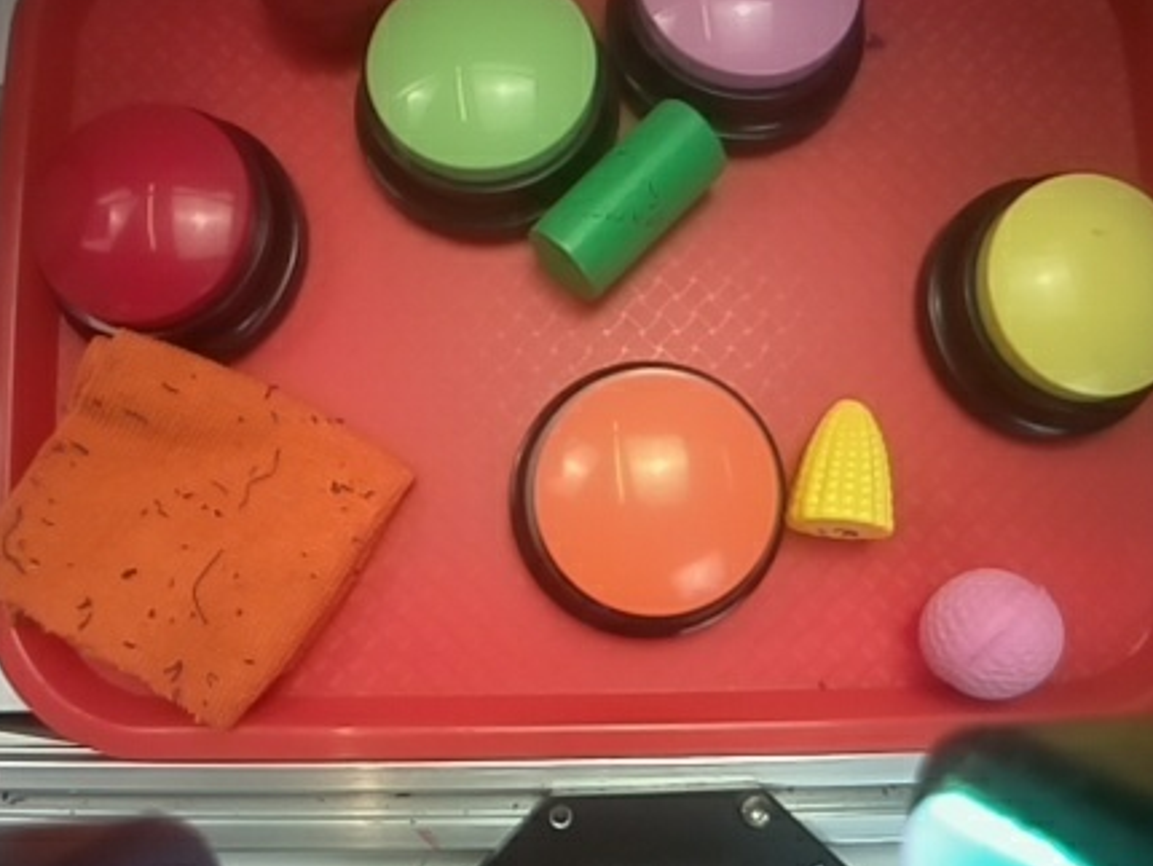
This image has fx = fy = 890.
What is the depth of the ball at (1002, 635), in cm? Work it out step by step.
Physical size ≈ 4.3 cm
Endpoints: (918, 635), (1065, 635)
Size in pixels = 1065 − 918 = 147 px
Depth = focal length × physical size ÷ size in pixels = 890 × 4.3 ÷ 147 = 26.0 cm
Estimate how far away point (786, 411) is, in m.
0.295
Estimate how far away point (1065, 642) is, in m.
0.293
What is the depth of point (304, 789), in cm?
28.6
